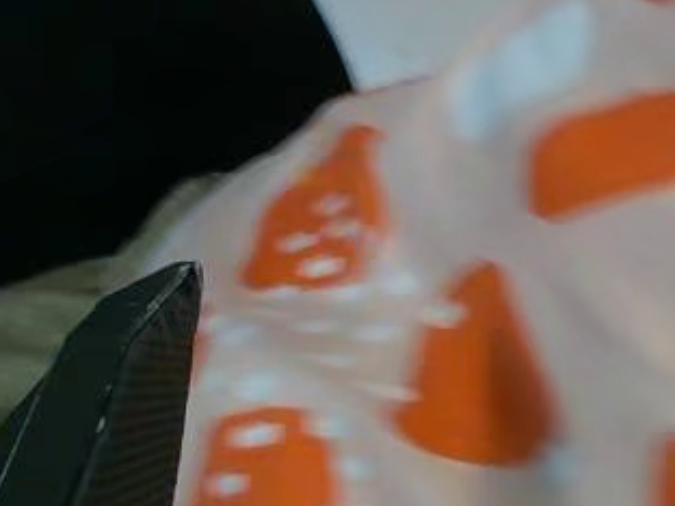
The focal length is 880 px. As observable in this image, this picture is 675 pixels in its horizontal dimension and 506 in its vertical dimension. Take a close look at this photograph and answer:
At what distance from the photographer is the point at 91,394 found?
8.5cm

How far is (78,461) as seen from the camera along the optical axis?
0.08 m

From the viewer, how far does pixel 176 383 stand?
0.10 meters

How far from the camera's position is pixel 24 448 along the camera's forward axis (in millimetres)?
80

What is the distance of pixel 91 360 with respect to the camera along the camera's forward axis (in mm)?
90
